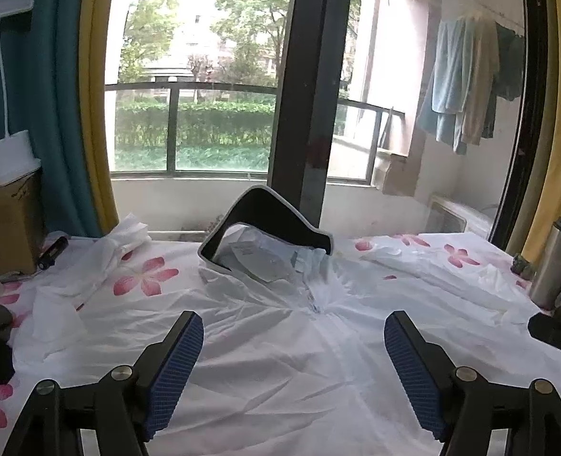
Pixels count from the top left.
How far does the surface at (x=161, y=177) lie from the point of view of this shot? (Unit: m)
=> approximately 1.79 metres
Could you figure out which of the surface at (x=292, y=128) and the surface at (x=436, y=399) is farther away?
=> the surface at (x=292, y=128)
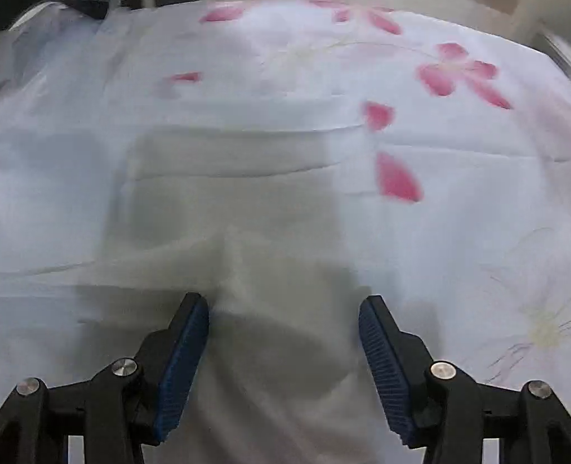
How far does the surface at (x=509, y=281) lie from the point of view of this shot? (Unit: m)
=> approximately 0.14 metres
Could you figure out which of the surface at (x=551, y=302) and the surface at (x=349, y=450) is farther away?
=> the surface at (x=551, y=302)
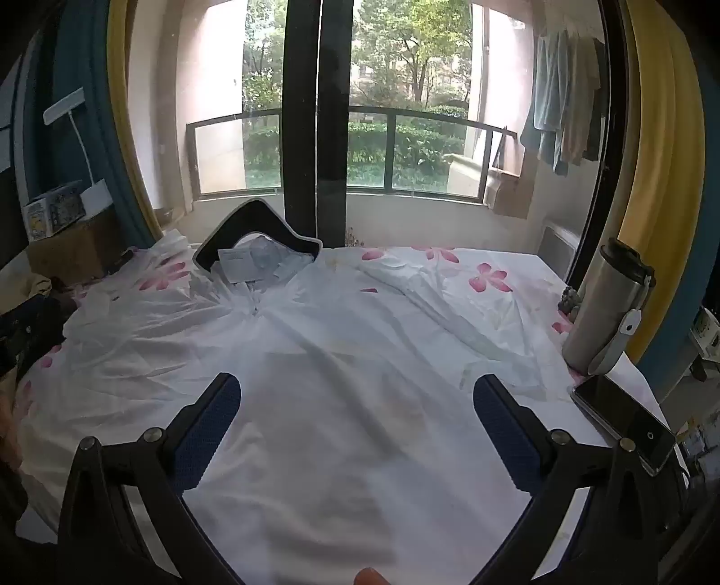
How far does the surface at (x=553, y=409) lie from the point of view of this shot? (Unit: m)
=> approximately 0.24 metres
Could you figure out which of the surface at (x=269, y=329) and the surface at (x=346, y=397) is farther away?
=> the surface at (x=269, y=329)
